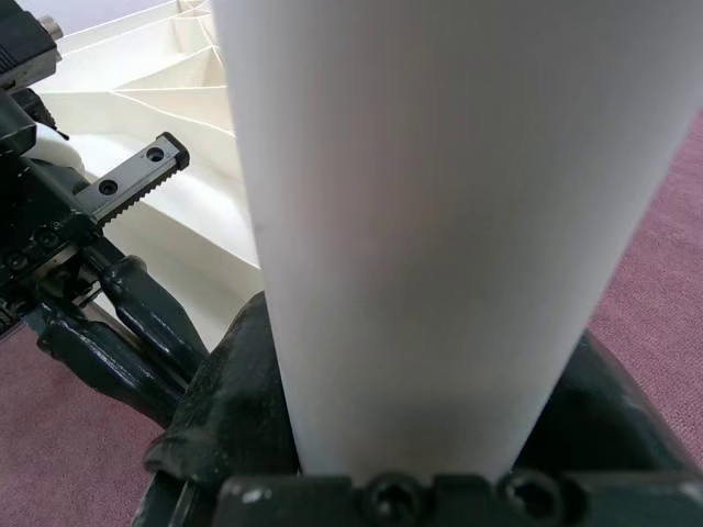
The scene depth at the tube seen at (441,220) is 2.2 inches.
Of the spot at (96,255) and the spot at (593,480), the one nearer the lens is the spot at (593,480).
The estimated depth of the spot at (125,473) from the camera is 9.2 inches.
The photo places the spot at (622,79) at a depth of 1.9 inches.
